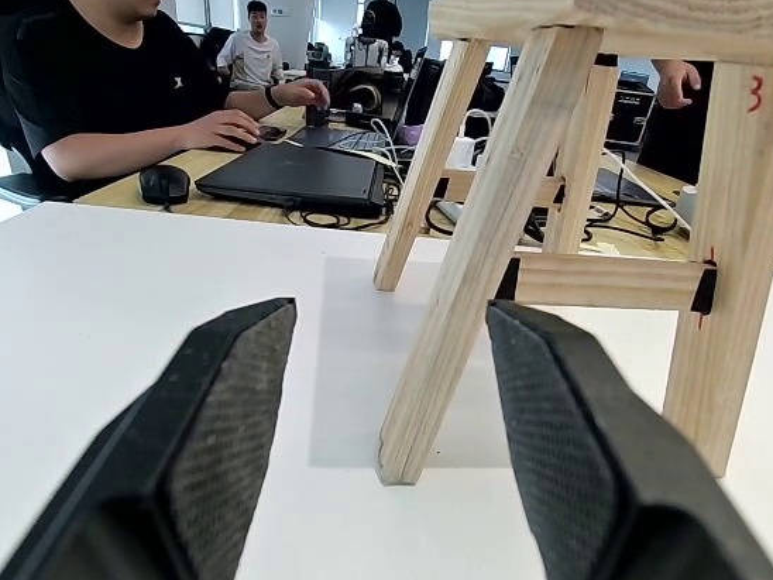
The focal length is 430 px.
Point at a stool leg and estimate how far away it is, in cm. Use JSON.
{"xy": [556, 61], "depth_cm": 14.7}
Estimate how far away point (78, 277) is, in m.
0.35
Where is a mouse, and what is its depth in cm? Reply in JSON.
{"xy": [164, 182], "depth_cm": 54.1}
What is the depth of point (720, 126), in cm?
20.1
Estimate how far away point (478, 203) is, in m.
0.17
